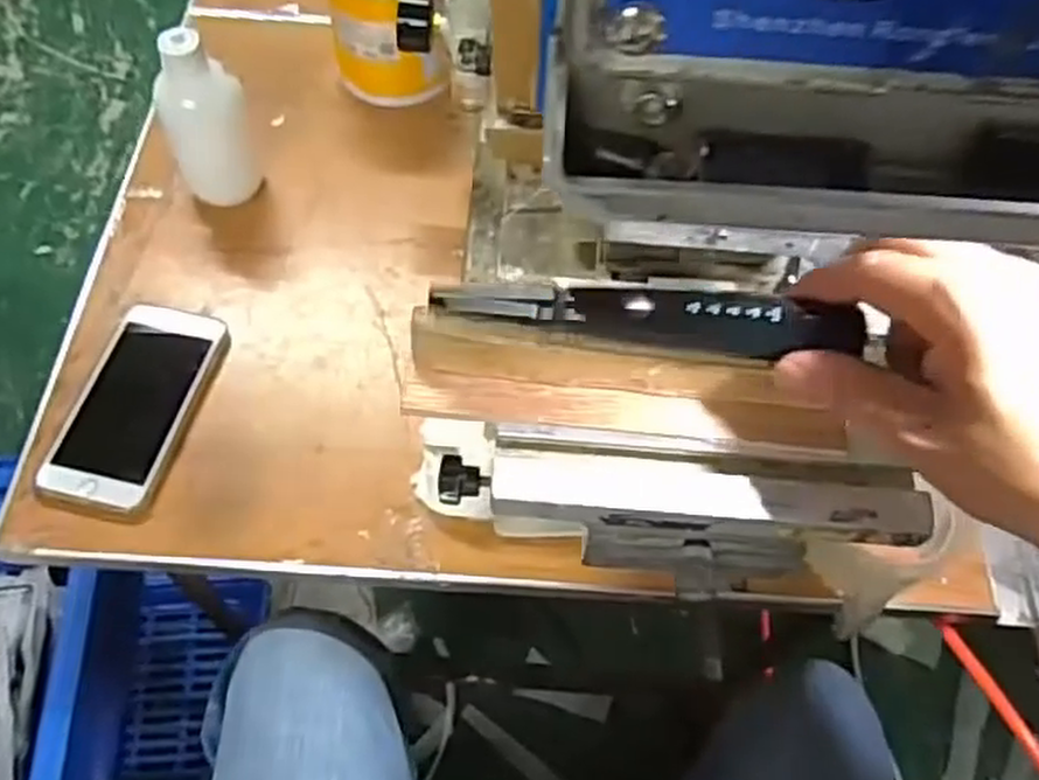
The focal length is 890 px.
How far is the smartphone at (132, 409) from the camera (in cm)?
62.9
